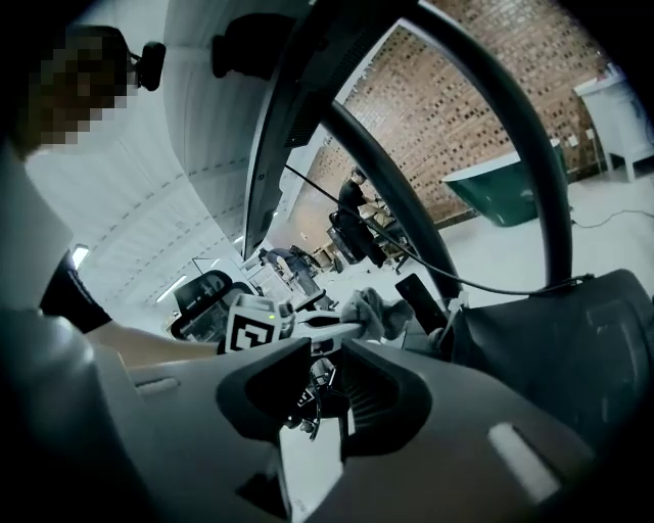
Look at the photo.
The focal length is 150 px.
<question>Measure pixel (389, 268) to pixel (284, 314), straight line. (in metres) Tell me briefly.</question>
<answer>roughly 2.13 m</answer>
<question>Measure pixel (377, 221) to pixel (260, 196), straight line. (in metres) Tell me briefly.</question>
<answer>roughly 1.67 m</answer>
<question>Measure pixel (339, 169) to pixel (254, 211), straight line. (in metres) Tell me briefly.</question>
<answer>roughly 2.93 m</answer>
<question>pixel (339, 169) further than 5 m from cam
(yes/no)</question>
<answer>no</answer>
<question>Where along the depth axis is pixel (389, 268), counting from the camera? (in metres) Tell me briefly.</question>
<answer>Looks like 2.13 m.</answer>
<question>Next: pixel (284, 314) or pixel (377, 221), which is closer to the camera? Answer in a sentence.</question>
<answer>Pixel (284, 314) sits closer.</answer>
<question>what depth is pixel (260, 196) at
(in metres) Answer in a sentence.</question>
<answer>Pixel (260, 196) sits about 0.23 m away.</answer>
